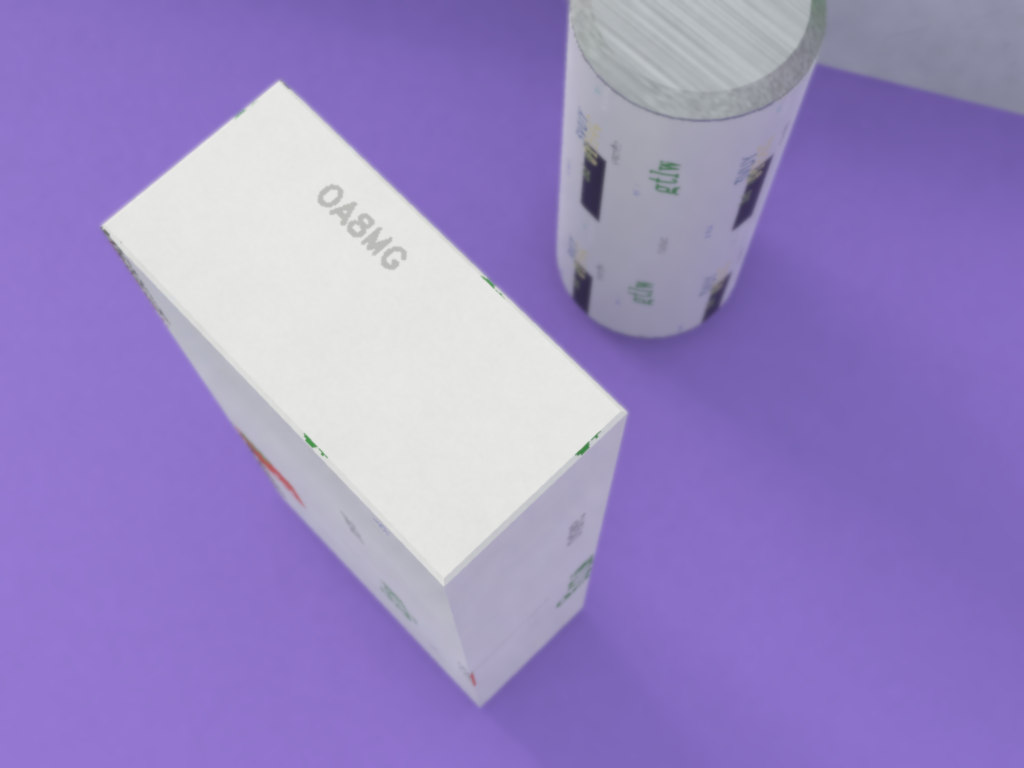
Operator: Give me the difference in range between the spot at (328, 66) and the box near (382, 384), the first being farther. Use centimetres. Round it.
Robot: 22
Operator: Give me the difference in range between the spot at (344, 122) and the can near (673, 149), the first being farther. Use centimetres. Round it.
Robot: 13
Operator: Give me the difference in range between the spot at (951, 45) and the spot at (410, 618), the first being farther. Use centimetres. Round it.
Robot: 8
Operator: How far away does the spot at (563, 12) sit from the point where this was shot (centimetres)? Round it.
Robot: 44
Operator: what's the real distance the spot at (951, 45) to the spot at (563, 12)
Use centimetres. Round it.
Robot: 12
Operator: i need the depth for the spot at (158, 5)
Use centimetres. Round it.
Robot: 44
Operator: Give the depth of the spot at (50, 382) relative to the camera. Use centimetres. Round it.
Robot: 40
Operator: If I drew a straight line from the box near (382, 384) to the can near (673, 149), how long would it be (centimetres)? Round it.
Robot: 11
